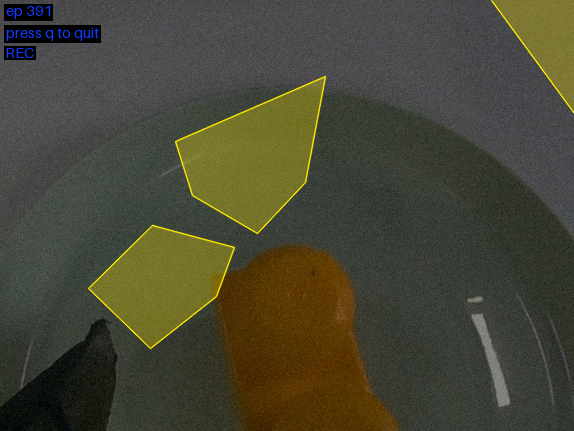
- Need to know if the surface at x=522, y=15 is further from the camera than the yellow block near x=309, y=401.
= Yes
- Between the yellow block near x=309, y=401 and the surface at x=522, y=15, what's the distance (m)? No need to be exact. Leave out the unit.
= 0.20
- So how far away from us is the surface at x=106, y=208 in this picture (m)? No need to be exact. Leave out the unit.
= 0.19
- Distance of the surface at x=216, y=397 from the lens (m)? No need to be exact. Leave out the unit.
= 0.17
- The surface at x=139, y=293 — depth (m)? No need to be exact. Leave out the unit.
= 0.18
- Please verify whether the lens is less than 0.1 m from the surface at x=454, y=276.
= No
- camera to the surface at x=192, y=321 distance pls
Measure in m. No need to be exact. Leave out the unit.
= 0.18
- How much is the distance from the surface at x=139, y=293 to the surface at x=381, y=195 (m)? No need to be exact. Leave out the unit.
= 0.08
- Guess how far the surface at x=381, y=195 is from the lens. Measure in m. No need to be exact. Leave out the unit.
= 0.20
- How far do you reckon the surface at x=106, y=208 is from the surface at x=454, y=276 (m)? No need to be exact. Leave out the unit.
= 0.11
